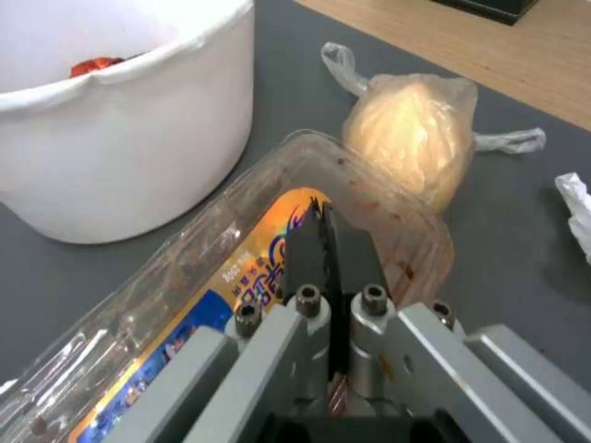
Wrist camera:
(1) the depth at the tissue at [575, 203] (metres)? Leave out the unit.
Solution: 0.181
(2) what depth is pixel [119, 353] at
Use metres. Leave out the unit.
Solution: 0.130
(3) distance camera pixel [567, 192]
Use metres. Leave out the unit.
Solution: 0.186
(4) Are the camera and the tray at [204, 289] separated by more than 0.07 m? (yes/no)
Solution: yes
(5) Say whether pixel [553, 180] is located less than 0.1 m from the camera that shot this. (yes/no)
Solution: no
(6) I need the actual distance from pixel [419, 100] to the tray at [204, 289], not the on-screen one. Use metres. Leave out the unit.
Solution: 0.147
